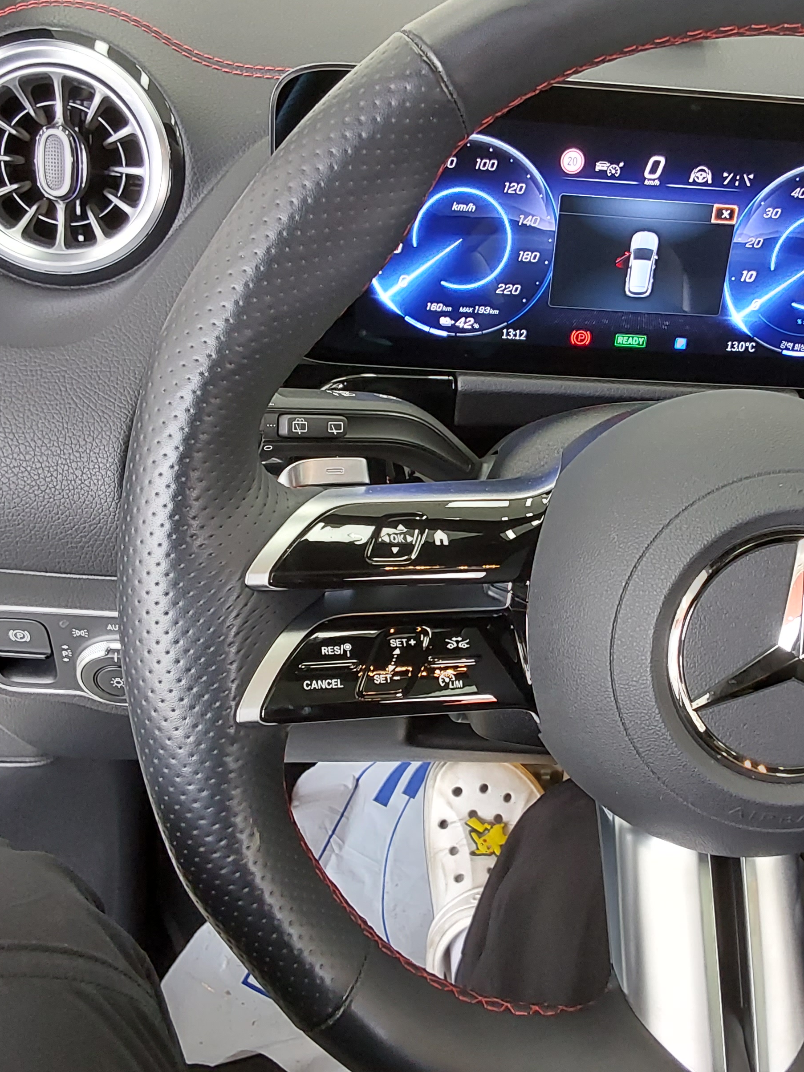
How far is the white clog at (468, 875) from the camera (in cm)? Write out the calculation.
Edge pixels: (522, 765), (425, 968)
Actual size ≈ 18.4 cm
Size in pixels = √((522 - 425)² + (968 - 765)²) = 225 px
Focal length ≈ 1180 px
Depth = focal length × actual size / size in pixels = 1180 × 18.4 / 225 = 96.5 cm
